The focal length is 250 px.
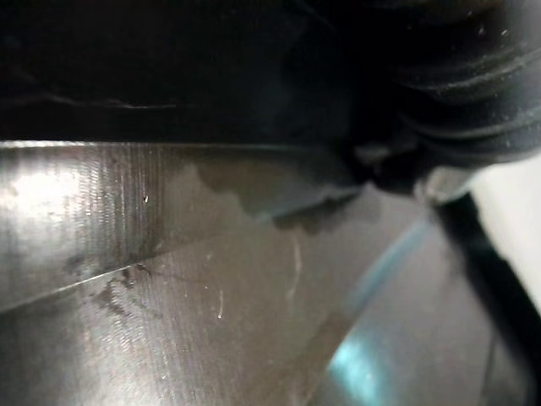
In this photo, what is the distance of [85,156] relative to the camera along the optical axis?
0.148ft

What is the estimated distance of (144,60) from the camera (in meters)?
0.05

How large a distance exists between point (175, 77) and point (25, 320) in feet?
0.16

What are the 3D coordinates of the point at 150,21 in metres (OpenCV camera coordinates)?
(-0.025, -0.037, 0.050)

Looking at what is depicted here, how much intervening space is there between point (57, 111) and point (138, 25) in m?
0.02

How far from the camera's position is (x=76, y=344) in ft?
0.13

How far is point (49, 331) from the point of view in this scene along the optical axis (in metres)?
0.04

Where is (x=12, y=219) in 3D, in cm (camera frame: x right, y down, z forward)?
(-4.0, 0.1, 3.8)

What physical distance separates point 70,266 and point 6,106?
26 mm

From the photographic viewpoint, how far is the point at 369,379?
0.280 ft

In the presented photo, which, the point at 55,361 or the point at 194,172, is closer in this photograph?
the point at 55,361

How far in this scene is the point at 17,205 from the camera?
0.04 meters

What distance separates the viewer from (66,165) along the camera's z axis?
1.69 inches

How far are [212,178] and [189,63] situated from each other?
0.082 feet

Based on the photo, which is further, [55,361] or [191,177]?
[191,177]

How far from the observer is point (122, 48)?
1.89 inches

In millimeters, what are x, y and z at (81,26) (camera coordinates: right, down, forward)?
(-34, -32, 44)

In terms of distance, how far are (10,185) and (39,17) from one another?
2.8 centimetres

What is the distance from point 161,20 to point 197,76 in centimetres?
1.1

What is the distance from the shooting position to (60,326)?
0.04 m
